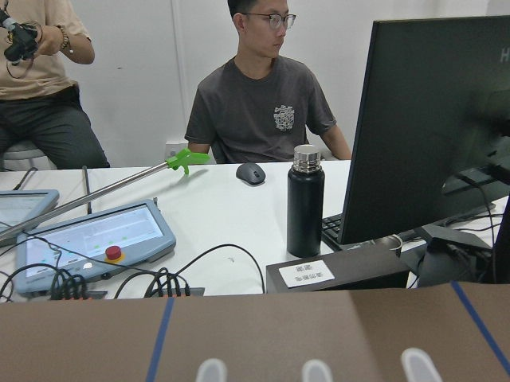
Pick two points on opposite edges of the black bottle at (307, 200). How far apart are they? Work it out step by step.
Actual size ≈ 6.4 cm
Opposite edges: (288, 200), (322, 201)
Size in the image = √((322 - 288)² + (201 - 200)²) = 34 px
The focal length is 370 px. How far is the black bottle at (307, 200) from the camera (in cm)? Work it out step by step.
Depth = focal length × actual size / size in the image = 370 × 6.4 / 34 = 69.6 cm
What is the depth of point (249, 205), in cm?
93.5
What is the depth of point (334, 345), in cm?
43.8
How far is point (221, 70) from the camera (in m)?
1.33
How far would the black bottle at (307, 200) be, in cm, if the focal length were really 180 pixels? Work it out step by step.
Depth = focal length × actual size / size in the image = 180 × 6.4 / 34 = 33.9 cm
